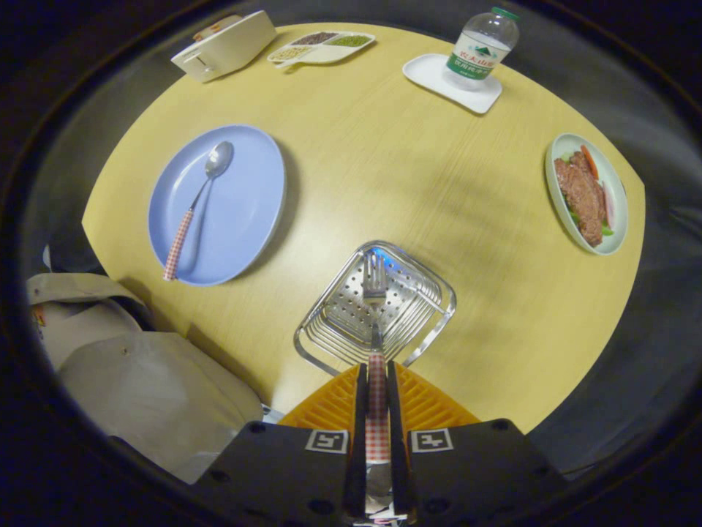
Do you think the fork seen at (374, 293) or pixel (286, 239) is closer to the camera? The fork seen at (374, 293)
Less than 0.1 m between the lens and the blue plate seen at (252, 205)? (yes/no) No
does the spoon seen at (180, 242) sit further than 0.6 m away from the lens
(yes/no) No
